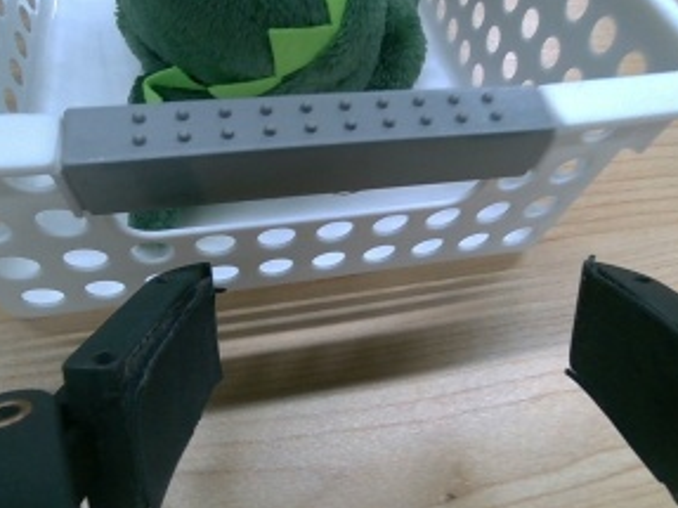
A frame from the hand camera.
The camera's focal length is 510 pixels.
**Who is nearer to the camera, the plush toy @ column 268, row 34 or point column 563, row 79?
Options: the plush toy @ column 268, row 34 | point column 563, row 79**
the plush toy @ column 268, row 34

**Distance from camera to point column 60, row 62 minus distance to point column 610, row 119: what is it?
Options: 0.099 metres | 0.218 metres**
0.099 metres

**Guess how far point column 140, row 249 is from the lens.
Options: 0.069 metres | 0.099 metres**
0.099 metres

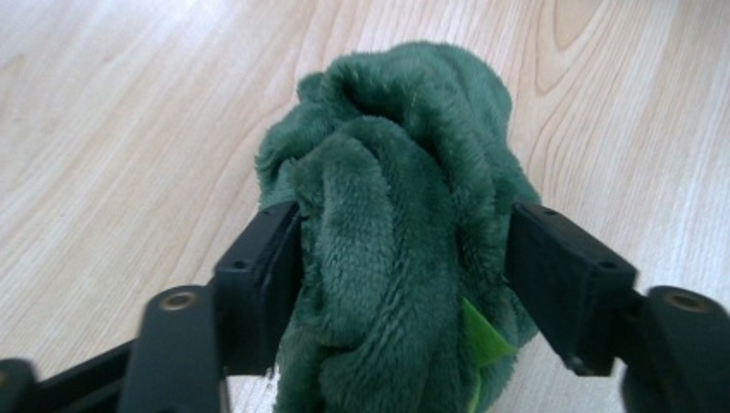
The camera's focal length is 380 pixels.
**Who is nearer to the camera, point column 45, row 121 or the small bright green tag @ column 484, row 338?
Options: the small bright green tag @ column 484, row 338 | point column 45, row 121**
the small bright green tag @ column 484, row 338

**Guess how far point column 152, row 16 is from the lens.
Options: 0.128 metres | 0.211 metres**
0.211 metres

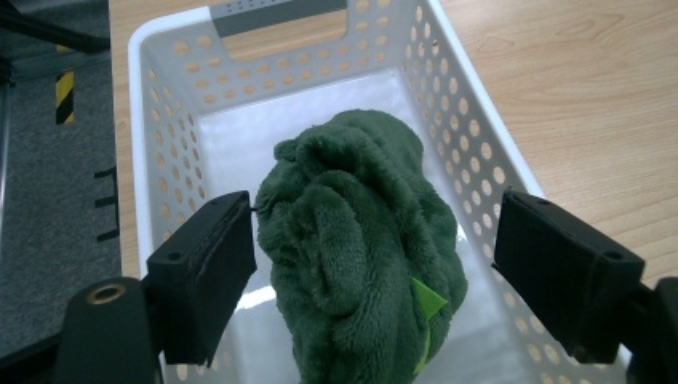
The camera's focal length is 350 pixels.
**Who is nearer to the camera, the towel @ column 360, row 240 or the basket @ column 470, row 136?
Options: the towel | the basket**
the towel

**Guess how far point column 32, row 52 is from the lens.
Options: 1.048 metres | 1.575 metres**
1.048 metres

